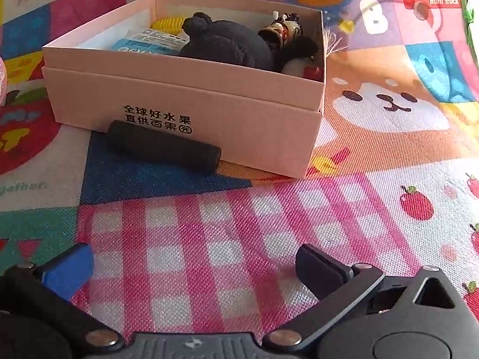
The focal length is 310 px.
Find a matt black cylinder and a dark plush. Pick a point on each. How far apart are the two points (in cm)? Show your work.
Matt black cylinder: at (164, 146), depth ≈ 19.6 cm
Dark plush: at (226, 42), depth ≈ 19.9 cm
Offset across the image ≈ 8.4 cm
Depth offset = 19.9 − 19.6 = 0.3 cm
Total distance = √(offset across the image² + depth offset²) = √(8.4² + 0.3²) = 8.4 cm
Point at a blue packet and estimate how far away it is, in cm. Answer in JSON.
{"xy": [143, 42], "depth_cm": 24.6}
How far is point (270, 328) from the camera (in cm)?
12.4
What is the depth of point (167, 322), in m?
0.128
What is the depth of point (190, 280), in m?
0.143
